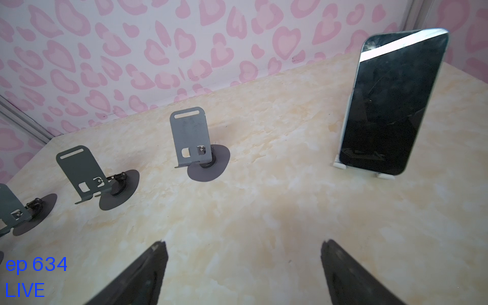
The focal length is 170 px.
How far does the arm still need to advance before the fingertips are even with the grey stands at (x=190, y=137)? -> 19cm
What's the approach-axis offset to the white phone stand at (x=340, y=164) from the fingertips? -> 14cm
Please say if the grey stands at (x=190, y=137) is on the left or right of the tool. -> left
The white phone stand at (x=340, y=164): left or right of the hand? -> right
